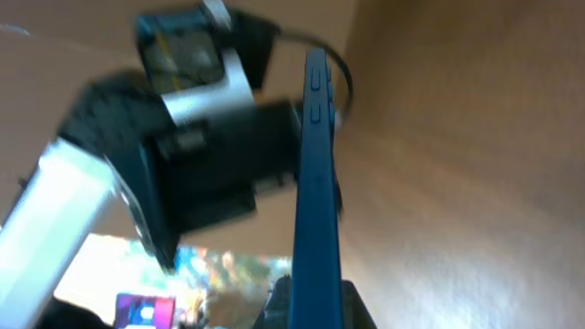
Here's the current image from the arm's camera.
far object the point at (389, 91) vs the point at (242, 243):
the point at (242, 243)
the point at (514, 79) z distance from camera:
39.1 cm
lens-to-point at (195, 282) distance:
271.7 cm
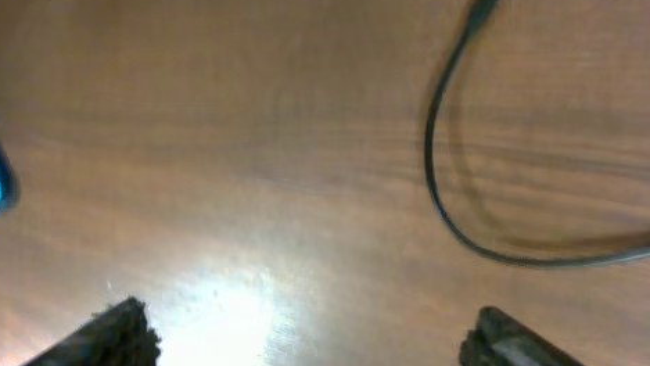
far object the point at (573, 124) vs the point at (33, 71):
the point at (33, 71)
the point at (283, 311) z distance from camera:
31.6 cm
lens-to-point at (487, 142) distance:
23.5 cm
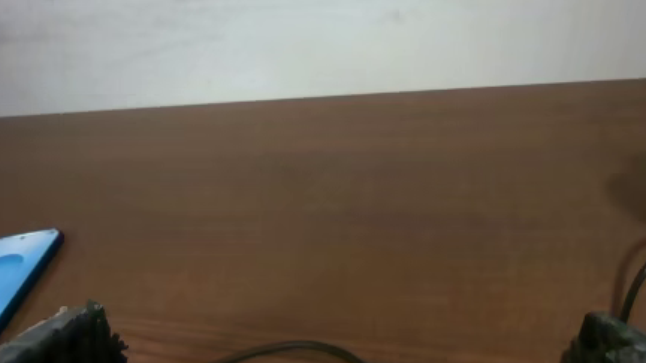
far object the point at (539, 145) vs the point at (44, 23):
the point at (44, 23)
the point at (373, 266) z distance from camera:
35.8 cm
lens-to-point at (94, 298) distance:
38.4 cm
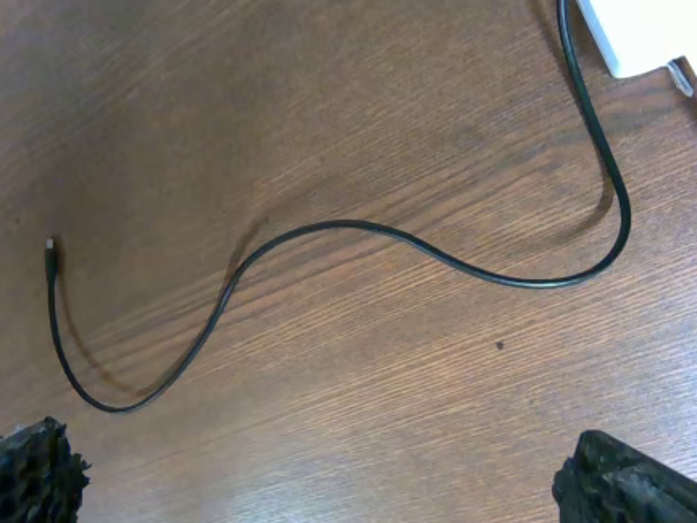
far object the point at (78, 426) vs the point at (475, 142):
the point at (78, 426)
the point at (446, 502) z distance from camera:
31.6 cm
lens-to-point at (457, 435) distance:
31.1 cm
